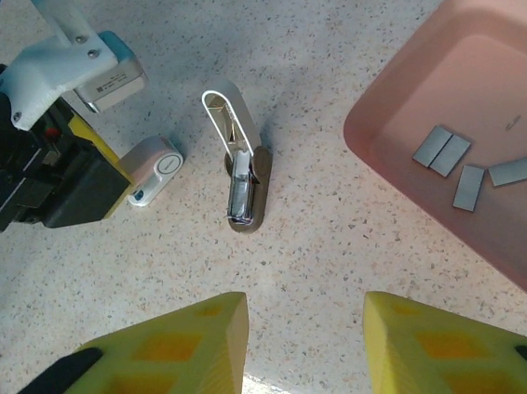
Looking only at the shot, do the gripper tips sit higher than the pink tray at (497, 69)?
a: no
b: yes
a
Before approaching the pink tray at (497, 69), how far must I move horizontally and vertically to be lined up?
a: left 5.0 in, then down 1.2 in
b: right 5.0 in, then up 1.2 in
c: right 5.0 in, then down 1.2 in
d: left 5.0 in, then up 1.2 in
b
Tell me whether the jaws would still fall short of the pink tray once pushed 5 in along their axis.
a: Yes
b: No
a
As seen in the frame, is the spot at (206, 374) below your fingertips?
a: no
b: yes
b
